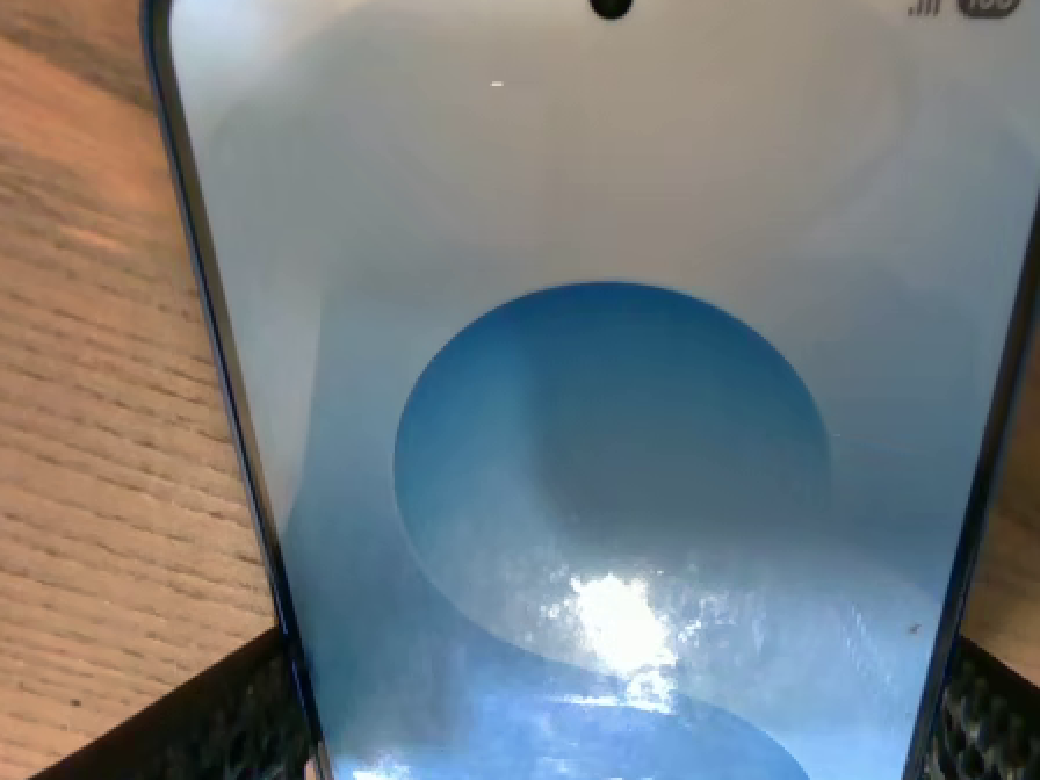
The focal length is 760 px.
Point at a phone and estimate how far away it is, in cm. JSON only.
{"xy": [625, 230], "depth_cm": 6.5}
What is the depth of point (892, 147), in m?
0.062
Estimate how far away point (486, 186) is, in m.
0.064
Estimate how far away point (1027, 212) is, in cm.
6.4
